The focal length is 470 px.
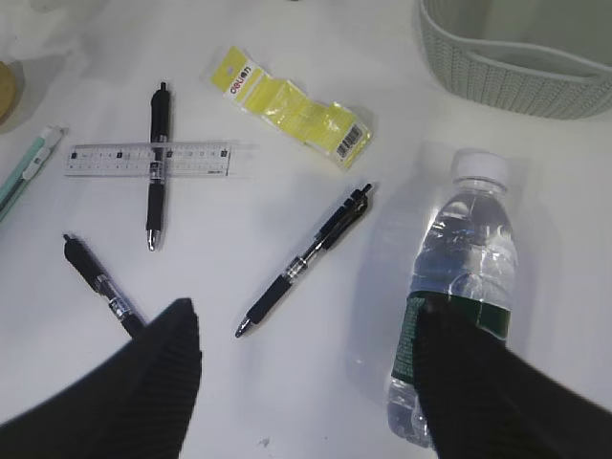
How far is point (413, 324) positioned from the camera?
0.27 m

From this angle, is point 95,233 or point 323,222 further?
point 95,233

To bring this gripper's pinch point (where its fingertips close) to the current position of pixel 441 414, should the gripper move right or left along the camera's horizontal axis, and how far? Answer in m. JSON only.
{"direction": "right", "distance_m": 0.029}

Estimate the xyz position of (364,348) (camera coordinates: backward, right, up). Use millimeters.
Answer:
(-325, 39, -95)

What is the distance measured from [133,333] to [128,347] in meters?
0.29

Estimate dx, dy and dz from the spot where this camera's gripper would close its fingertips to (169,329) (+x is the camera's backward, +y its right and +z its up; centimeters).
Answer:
(2.3, -2.8, 0.1)

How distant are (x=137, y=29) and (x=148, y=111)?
0.09 metres

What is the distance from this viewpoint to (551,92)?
28.5 cm

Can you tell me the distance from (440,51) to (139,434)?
0.28 m

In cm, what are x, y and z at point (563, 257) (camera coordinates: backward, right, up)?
(-31.5, 17.0, -3.1)

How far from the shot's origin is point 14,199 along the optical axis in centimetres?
41.9

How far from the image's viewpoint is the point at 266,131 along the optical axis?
38.6 cm

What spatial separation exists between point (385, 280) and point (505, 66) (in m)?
0.16

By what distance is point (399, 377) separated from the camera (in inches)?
10.77

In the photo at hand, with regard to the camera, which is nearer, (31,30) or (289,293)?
(289,293)

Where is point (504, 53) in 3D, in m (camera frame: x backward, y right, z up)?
(-0.262, 0.109, 0.088)

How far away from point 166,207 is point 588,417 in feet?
1.17

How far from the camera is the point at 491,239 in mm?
280

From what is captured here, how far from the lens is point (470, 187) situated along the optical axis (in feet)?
0.98

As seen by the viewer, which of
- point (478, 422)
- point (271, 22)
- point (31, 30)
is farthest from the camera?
point (31, 30)

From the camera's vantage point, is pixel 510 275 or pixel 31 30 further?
pixel 31 30

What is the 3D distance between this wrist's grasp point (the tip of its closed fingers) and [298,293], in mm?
226

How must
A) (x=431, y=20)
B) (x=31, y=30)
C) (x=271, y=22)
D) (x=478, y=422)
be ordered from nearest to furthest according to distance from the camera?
1. (x=478, y=422)
2. (x=431, y=20)
3. (x=271, y=22)
4. (x=31, y=30)

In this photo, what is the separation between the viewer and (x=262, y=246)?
36.0 centimetres

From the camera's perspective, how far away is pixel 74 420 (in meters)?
0.07

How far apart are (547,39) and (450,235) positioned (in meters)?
0.18

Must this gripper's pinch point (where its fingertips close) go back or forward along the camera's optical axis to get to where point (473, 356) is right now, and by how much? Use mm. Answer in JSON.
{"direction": "back", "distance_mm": 34}
